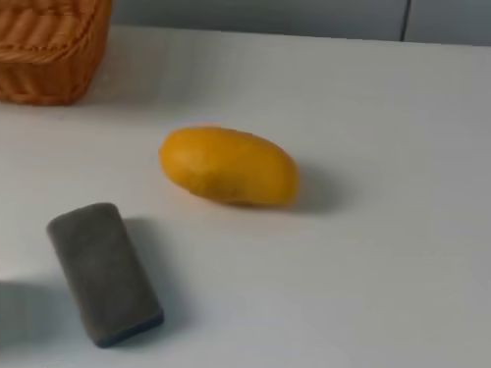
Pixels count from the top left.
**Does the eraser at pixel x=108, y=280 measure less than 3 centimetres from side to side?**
no

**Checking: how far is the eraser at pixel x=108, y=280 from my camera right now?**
about 42.0 centimetres

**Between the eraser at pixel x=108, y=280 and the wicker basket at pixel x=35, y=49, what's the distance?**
about 20.4 centimetres

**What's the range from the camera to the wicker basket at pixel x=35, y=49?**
about 47.8 centimetres

